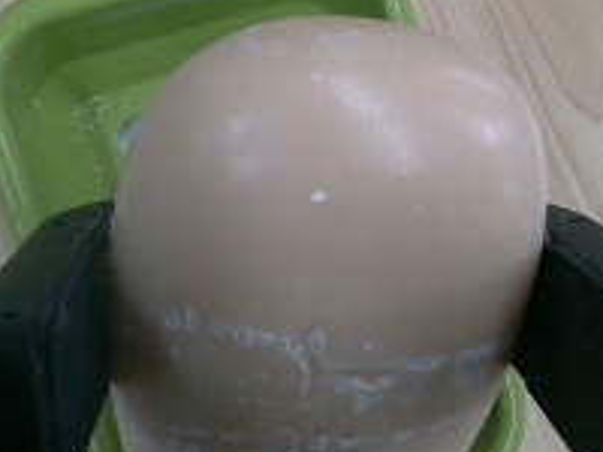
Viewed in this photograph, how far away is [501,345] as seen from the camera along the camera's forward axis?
88 mm

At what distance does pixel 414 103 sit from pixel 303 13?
3.42 inches

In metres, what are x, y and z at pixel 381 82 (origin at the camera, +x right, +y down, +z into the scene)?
(0.009, -0.016, 0.076)

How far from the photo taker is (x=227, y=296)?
7.7 cm

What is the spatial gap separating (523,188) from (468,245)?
0.036ft

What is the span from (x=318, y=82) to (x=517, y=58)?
12.9 cm

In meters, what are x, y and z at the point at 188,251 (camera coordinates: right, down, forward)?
(-0.013, 0.003, 0.077)

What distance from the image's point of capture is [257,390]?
0.260ft

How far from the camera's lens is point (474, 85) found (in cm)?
8.0

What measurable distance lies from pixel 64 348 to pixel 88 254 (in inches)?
0.56

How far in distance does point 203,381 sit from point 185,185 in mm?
24

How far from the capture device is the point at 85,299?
0.079 meters

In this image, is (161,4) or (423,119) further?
(161,4)

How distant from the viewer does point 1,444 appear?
0.222 feet

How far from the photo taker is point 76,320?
0.246ft

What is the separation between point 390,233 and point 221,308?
22mm

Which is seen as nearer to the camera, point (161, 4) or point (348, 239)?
point (348, 239)

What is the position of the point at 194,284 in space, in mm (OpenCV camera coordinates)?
(-13, 7, 78)

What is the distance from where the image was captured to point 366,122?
75mm

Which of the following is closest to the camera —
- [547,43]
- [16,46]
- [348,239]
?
[348,239]

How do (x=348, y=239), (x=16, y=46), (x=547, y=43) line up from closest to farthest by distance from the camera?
(x=348, y=239) → (x=16, y=46) → (x=547, y=43)

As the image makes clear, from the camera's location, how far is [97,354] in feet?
0.273
